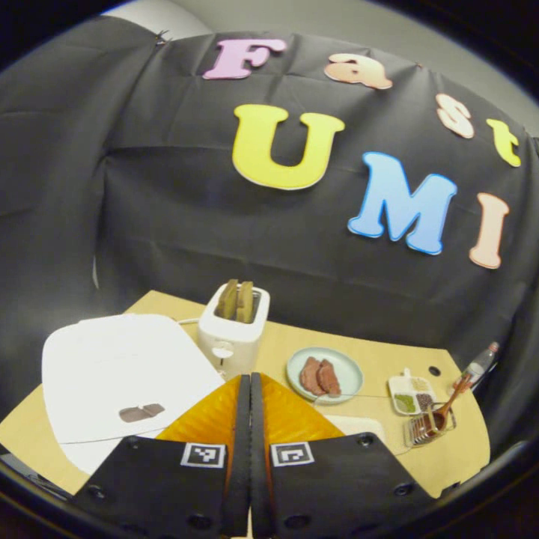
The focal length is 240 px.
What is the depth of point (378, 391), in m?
0.505
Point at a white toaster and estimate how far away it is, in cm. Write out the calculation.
Position in the image: (230, 337)
Edge pixels: (197, 322), (260, 338)
Apparent size = √((260 − 197)² + (338 − 322)²) = 65 px
Actual size ≈ 13.5 cm
Distance from the camera = focal length × actual size / apparent size = 240 × 13.5 / 65 = 49.8 cm
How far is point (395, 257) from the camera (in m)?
0.685
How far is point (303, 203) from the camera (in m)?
0.705
